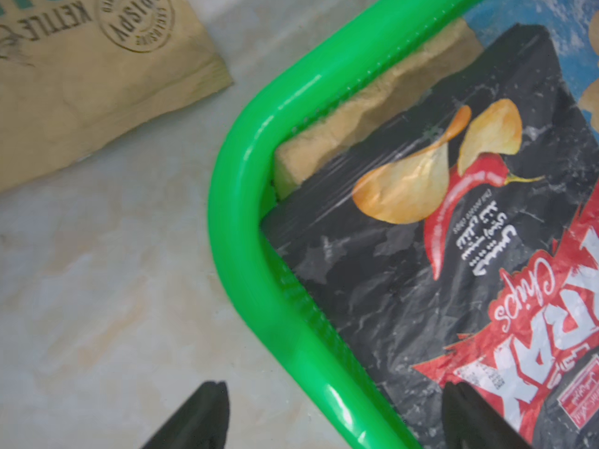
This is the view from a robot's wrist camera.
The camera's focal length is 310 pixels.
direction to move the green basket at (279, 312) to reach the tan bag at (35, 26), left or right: left
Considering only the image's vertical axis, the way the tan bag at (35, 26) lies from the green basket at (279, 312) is up.
